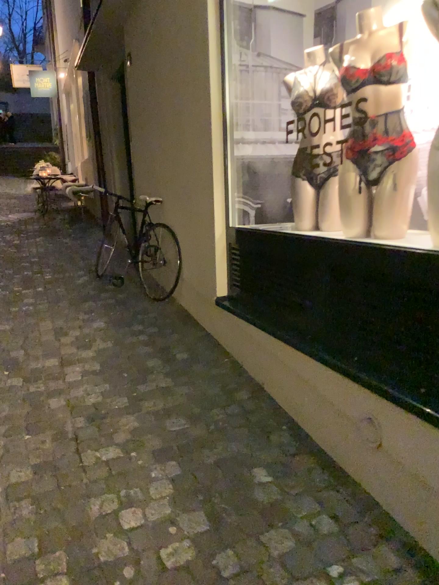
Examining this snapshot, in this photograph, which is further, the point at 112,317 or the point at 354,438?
the point at 112,317

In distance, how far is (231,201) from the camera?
3045 millimetres

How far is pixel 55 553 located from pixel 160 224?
3.11 meters

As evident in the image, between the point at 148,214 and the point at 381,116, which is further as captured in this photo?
the point at 148,214

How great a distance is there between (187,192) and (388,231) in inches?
69.2

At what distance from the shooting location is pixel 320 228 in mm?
2670

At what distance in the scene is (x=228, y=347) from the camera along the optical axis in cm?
305

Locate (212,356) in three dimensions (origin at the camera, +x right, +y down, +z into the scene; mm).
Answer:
(-37, 441, 3031)

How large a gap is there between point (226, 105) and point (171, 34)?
1.11 m

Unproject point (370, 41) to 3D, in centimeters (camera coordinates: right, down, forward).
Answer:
(63, -101, 200)

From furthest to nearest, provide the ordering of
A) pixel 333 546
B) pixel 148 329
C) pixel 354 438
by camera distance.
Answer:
1. pixel 148 329
2. pixel 354 438
3. pixel 333 546

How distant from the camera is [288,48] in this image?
3041mm

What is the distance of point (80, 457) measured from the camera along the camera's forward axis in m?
2.09

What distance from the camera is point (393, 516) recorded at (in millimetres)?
1695

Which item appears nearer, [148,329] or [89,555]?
[89,555]

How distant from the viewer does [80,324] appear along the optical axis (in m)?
3.64

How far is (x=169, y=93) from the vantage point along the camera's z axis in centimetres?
379

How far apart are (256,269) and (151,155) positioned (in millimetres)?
2203

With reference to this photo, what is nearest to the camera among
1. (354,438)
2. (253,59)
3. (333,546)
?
(333,546)

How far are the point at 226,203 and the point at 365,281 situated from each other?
1.41 metres

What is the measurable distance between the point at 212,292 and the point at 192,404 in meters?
1.00

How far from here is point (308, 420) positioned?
7.16 feet

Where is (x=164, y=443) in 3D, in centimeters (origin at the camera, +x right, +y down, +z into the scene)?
(-24, 71, 217)
